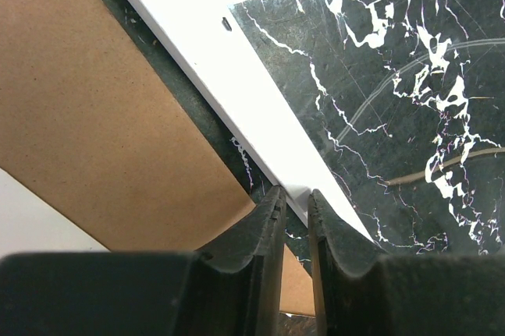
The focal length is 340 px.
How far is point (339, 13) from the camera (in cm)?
15.8
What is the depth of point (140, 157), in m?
0.130
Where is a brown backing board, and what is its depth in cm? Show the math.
Position in the image: (93, 102)
Edges: (4, 169), (145, 61)
Size in the image = √((145 − 4)² + (169 − 61)²) = 178 px
Actual size ≈ 5.8 cm
Distance = focal length × actual size ÷ size in the image = 340 × 5.8 ÷ 178 = 11.1 cm
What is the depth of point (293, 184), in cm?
14.8
